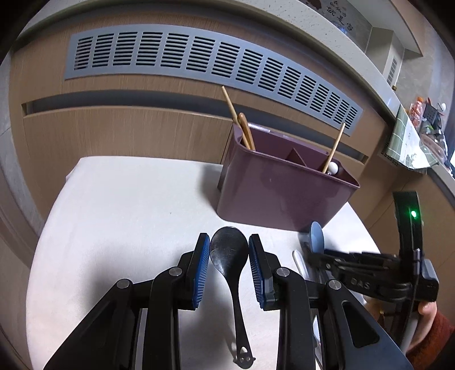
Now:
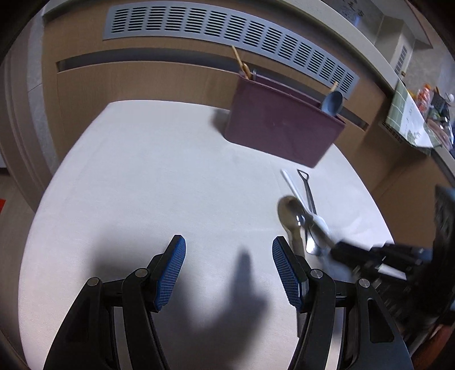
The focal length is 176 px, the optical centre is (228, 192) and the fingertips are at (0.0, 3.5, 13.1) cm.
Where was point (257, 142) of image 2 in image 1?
[255, 217]
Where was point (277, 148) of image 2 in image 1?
[278, 222]
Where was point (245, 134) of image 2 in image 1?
[241, 212]
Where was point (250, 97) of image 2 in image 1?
[249, 169]
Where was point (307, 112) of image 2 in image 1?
[317, 181]
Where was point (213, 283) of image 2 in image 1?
out of view
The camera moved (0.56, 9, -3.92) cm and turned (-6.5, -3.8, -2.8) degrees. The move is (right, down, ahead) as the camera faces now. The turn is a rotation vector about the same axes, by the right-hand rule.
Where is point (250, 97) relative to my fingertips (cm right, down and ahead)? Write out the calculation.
Match in image 1: (249, 169)
Lens distortion: too large to triangulate
Depth: about 21.0 cm
Right of the camera: about 3.1 cm
Down from the camera: about -12.7 cm
Offset = (right, down, depth) - fingertips = (3.1, -12.7, 21.0) - (0.0, 3.5, 13.1) = (3.1, -16.2, 7.9) cm
Would the fingertips close on that exact spot? no
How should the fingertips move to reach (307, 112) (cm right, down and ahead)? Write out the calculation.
Match in image 1: (317, 181)
Lens distortion: too large to triangulate
Depth: about 21.5 cm
Right of the camera: about 11.3 cm
Down from the camera: about -11.4 cm
Offset = (right, down, depth) - fingertips = (11.3, -11.4, 21.5) - (0.0, 3.5, 13.1) = (11.3, -14.9, 8.4) cm
Would the fingertips close on that exact spot? no
